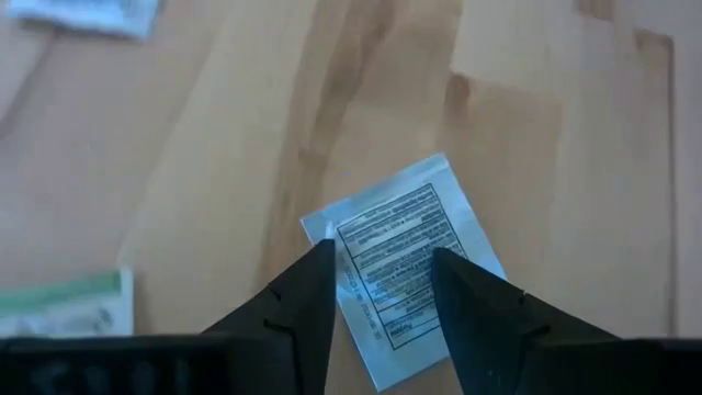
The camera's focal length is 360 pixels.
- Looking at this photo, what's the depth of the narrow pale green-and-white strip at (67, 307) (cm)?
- about 9.4 centimetres
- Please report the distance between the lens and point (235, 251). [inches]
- about 4.0 inches
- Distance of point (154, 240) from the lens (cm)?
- about 10.1 centimetres
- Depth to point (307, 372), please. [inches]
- about 2.8 inches
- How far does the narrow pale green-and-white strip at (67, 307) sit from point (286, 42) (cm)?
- about 10.2 centimetres
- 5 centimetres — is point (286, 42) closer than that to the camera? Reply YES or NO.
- NO
